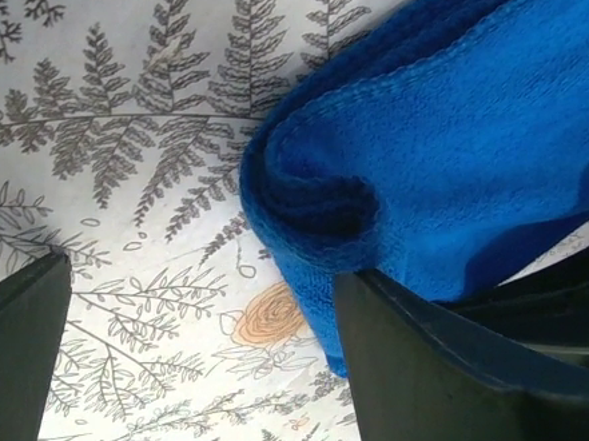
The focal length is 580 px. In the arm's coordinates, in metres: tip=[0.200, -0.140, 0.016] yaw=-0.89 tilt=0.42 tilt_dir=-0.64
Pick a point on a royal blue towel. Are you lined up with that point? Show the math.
Royal blue towel: at (566, 72)
Going straight down, the gripper lands at: (178, 224)
Gap right in the picture ≈ 0.119 m
Gap up in the picture ≈ 0.026 m
Picture right, in the arm's axes = (cos(yaw), sin(yaw)) = (cos(-0.89), sin(-0.89)) = (0.629, -0.777)
Picture up, in the arm's axes = (-sin(yaw), cos(yaw)) = (0.777, 0.629)
Move = gap right · picture right + gap up · picture up = 0.119 · (0.629, -0.777) + 0.026 · (0.777, 0.629) = (0.095, -0.076) m
New position = tip + move = (0.200, -0.140) + (0.095, -0.076) = (0.295, -0.216) m
Distance to move = √(0.095² + (-0.076)²) = 0.122 m
Lined up (within 0.02 m)? 0.122 ≥ 0.02, so no
